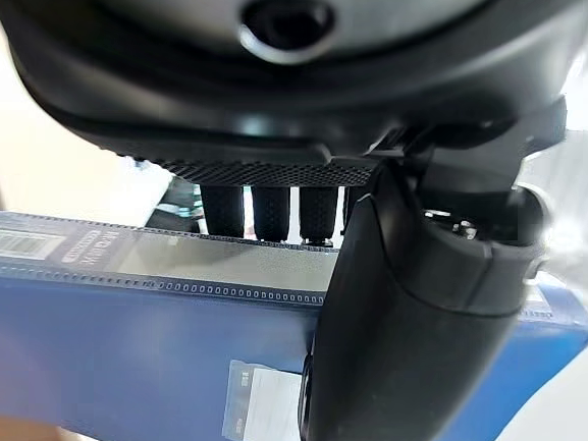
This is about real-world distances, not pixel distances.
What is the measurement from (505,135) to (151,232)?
4.38 inches

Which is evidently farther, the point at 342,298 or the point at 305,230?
the point at 305,230

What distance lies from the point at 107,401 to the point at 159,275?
0.256ft

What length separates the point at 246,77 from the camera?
54 mm

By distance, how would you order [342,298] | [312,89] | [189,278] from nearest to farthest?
1. [312,89]
2. [342,298]
3. [189,278]

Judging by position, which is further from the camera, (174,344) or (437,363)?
(174,344)

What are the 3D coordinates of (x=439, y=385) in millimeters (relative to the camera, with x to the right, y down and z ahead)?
(32, 36, 65)

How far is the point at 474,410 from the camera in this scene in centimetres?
10.6

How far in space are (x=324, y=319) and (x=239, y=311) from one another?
0.112 feet

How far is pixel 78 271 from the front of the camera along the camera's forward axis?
11.5 cm

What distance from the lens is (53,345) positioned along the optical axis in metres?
0.130

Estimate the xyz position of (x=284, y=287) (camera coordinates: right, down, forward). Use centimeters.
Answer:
(-0.3, 2.4, 10.7)

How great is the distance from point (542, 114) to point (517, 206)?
0.018 metres

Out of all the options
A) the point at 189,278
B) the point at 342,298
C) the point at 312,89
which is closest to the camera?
the point at 312,89

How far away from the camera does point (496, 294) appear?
5.6cm

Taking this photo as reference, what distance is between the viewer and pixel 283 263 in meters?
0.115

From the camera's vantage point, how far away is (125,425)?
142mm

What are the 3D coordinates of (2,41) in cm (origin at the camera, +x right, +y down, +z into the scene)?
(-19.1, -11.7, 21.1)

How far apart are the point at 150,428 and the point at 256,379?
67 mm

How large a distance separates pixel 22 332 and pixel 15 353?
0.061ft

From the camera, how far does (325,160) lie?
0.066 metres

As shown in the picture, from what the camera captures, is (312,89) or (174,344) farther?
(174,344)

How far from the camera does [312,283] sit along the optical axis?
4.23 inches
